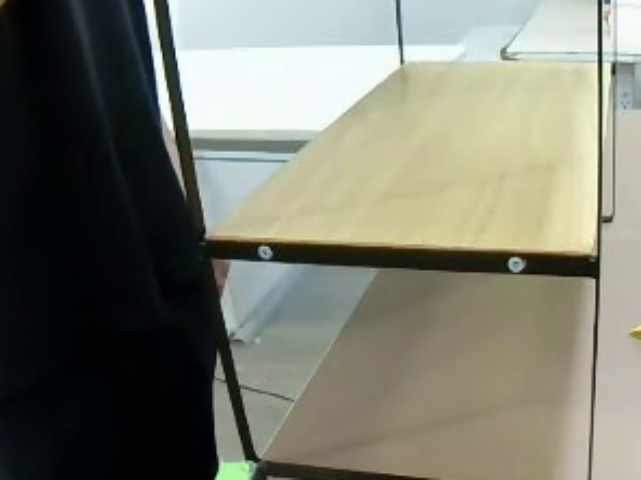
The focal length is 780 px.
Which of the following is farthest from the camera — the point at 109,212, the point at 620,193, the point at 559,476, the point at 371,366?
the point at 620,193

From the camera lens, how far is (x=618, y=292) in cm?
60.1

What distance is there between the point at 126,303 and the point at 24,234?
0.369 ft

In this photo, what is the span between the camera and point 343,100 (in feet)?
4.522

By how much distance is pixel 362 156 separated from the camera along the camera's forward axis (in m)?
0.487

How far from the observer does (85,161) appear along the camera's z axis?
0.598 meters

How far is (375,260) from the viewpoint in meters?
0.376

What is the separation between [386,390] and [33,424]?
0.311m

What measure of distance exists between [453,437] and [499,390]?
0.059 m

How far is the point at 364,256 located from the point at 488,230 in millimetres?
61

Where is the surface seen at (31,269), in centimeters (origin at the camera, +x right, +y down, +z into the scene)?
(-22.9, 2.2, 59.0)

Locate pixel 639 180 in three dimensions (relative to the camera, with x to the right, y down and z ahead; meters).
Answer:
(0.350, -0.068, 0.807)

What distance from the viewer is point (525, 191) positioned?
41.0 cm

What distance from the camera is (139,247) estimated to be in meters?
0.655

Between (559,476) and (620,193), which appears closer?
(559,476)

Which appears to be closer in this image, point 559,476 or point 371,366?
point 559,476

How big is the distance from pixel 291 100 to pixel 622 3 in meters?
1.092

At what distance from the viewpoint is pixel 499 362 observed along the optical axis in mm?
548

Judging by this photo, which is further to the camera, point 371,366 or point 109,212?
point 109,212

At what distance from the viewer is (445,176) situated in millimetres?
442

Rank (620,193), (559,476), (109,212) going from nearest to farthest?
(559,476), (109,212), (620,193)

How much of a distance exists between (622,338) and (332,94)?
969 mm

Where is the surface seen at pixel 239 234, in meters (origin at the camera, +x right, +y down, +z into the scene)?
(-0.042, -0.003, 0.402)
